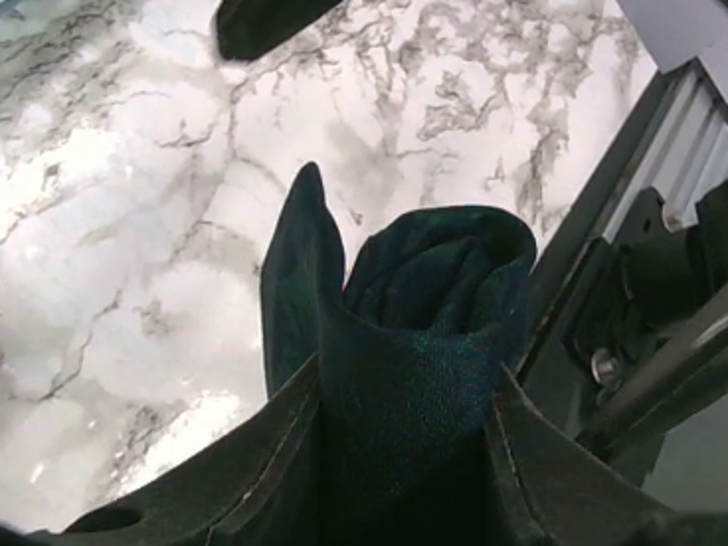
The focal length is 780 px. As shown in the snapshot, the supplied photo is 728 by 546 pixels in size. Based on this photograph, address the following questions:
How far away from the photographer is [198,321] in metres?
0.349

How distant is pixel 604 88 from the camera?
630 mm

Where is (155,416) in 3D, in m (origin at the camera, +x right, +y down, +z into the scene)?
(-0.085, 0.059, 0.326)

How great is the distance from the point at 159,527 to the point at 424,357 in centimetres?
4.3

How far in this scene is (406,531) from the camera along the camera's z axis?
0.108 metres

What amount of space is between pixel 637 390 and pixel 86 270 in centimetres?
26.0

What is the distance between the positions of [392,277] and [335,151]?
295mm

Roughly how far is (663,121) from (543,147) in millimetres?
193

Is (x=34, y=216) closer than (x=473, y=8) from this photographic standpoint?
Yes

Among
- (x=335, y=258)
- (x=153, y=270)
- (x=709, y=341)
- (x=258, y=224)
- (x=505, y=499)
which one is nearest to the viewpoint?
(x=505, y=499)

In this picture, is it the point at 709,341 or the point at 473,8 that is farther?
the point at 473,8

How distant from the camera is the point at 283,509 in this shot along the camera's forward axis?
0.279ft

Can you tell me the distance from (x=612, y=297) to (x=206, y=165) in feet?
0.992

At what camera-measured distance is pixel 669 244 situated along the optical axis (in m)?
0.524

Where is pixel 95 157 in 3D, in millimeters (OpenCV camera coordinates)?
(-114, -49, 342)

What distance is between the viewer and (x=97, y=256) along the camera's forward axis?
330mm

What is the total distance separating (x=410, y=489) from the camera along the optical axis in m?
0.106

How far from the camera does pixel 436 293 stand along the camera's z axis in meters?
0.142

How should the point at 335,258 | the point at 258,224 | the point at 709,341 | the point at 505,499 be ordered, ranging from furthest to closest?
1. the point at 258,224
2. the point at 335,258
3. the point at 709,341
4. the point at 505,499

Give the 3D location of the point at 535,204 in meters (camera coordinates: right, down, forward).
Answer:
(0.118, -0.047, 0.523)

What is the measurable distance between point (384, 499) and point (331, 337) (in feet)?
0.077

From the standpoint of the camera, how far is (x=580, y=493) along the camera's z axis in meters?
0.079

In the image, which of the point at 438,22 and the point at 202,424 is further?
the point at 438,22
